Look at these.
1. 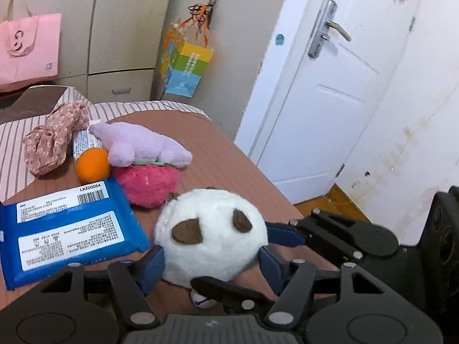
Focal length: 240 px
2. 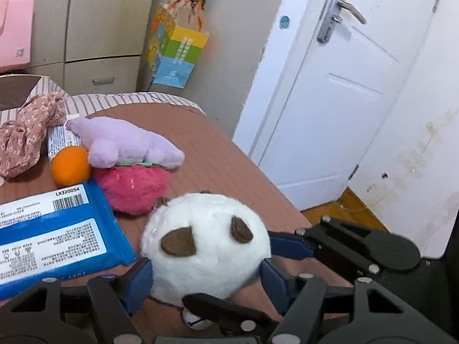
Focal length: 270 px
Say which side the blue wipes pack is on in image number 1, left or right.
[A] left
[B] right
[A]
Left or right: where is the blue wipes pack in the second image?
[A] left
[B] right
[A]
